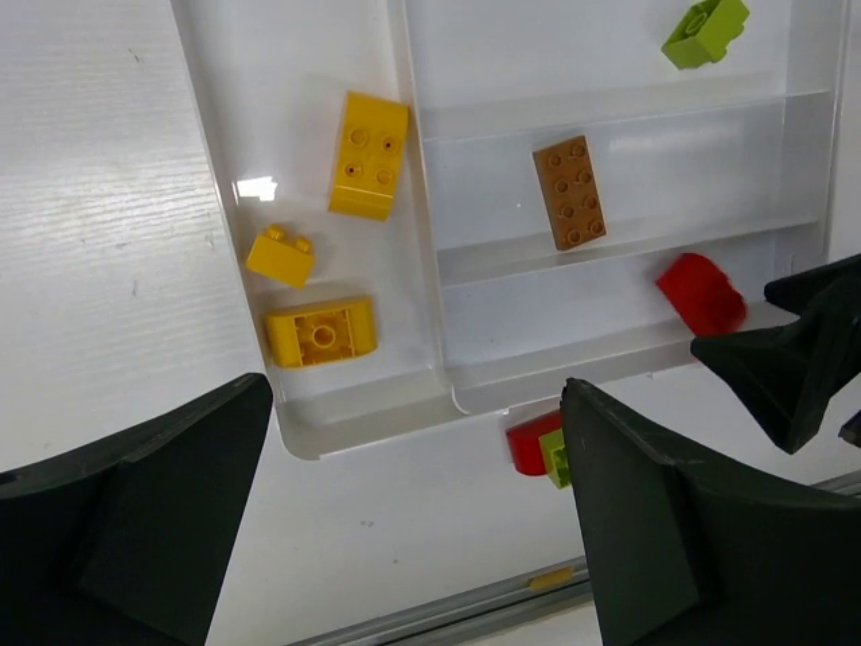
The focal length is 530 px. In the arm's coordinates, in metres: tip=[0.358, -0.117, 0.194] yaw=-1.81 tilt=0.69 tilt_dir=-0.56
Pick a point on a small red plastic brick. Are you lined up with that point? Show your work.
Small red plastic brick: at (701, 292)
Spot straight below the gripper: (348, 287)
Gap right in the image ≈ 0.223 m
Gap up in the image ≈ -0.005 m
Image right, in the arm's axes = (cos(yaw), sin(yaw)) = (cos(-1.81), sin(-1.81)) = (-0.237, -0.972)
Image up, in the arm's axes = (-sin(yaw), cos(yaw)) = (0.972, -0.237)
Move = gap right × image right + gap up × image up = 0.223 × (-0.237, -0.972) + (-0.005) × (0.972, -0.237) = (-0.058, -0.216) m
New position = tip + move = (0.358, -0.117) + (-0.058, -0.216) = (0.300, -0.333) m
Distance to move = √((-0.058)² + (-0.216)²) = 0.224 m
Lined up (within 0.02 m)? 0.224 ≥ 0.02, so no
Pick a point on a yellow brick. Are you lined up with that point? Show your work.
Yellow brick: at (283, 259)
Spot straight below the gripper: (348, 287)
Gap right in the image ≈ -0.036 m
Gap up in the image ≈ 0.021 m
Image right, in the arm's axes = (cos(yaw), sin(yaw)) = (cos(-1.81), sin(-1.81)) = (-0.237, -0.972)
Image up, in the arm's axes = (-sin(yaw), cos(yaw)) = (0.972, -0.237)
Move = gap right × image right + gap up × image up = -0.036 × (-0.237, -0.972) + 0.021 × (0.972, -0.237) = (0.029, 0.030) m
New position = tip + move = (0.358, -0.117) + (0.029, 0.030) = (0.387, -0.087) m
Distance to move = √(0.029² + 0.030²) = 0.042 m
Lined up (within 0.02 m)? 0.042 ≥ 0.02, so no
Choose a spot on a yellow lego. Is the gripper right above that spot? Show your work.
Yellow lego: at (374, 121)
Spot straight below the gripper: (348, 287)
Gap right in the image ≈ 0.012 m
Gap up in the image ≈ 0.089 m
Image right, in the arm's axes = (cos(yaw), sin(yaw)) = (cos(-1.81), sin(-1.81)) = (-0.237, -0.972)
Image up, in the arm's axes = (-sin(yaw), cos(yaw)) = (0.972, -0.237)
Move = gap right × image right + gap up × image up = 0.012 × (-0.237, -0.972) + 0.089 × (0.972, -0.237) = (0.084, -0.033) m
New position = tip + move = (0.358, -0.117) + (0.084, -0.033) = (0.442, -0.150) m
Distance to move = √(0.084² + (-0.033)²) = 0.090 m
Lined up (within 0.02 m)? 0.090 ≥ 0.02, so no
